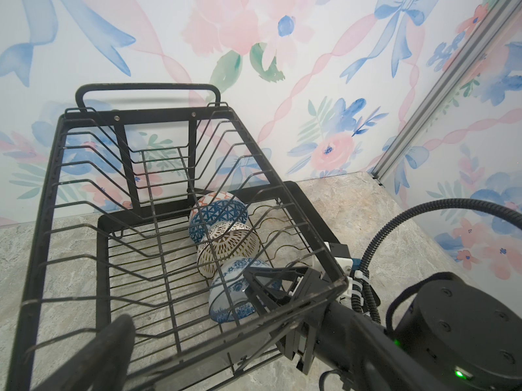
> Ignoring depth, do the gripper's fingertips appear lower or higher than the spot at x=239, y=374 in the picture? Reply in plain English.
The gripper's fingertips are higher in the picture.
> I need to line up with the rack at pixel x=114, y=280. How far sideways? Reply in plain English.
21.4 cm left.
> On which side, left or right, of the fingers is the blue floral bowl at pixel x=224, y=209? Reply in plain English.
The blue floral bowl at pixel x=224, y=209? left.
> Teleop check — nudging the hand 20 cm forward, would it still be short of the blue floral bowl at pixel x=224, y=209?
yes
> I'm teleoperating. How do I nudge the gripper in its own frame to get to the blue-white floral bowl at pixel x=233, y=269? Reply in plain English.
Go 0.7 cm left, 14.5 cm down and 18.9 cm forward.
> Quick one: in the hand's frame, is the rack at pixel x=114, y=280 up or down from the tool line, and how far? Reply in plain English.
In the gripper frame, the vertical correction needed to align with the rack at pixel x=114, y=280 is 19.5 cm down.
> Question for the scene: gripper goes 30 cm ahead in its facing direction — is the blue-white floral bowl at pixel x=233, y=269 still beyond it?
no
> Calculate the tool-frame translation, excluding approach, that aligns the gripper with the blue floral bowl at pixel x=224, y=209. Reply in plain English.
To center the blue floral bowl at pixel x=224, y=209 on the tool axis, the gripper moves 2.3 cm left and 9.2 cm down.
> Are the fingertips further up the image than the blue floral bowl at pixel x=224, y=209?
No.
